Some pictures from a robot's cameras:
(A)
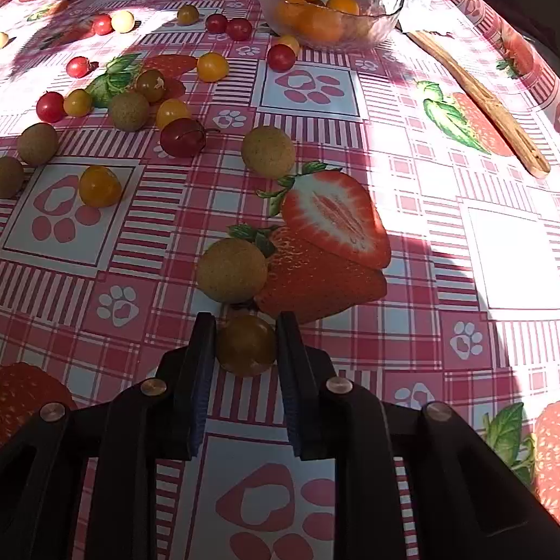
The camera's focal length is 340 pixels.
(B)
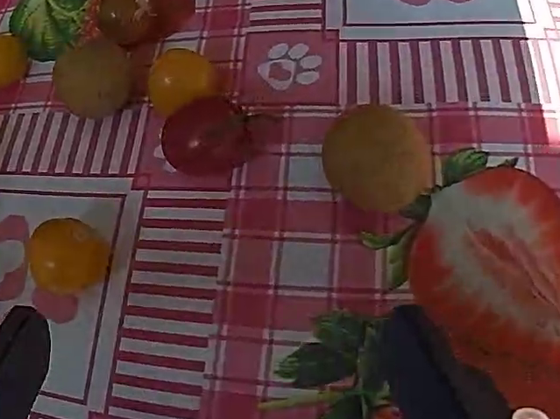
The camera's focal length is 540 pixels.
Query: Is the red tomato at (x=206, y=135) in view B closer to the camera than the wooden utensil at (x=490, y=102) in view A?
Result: Yes
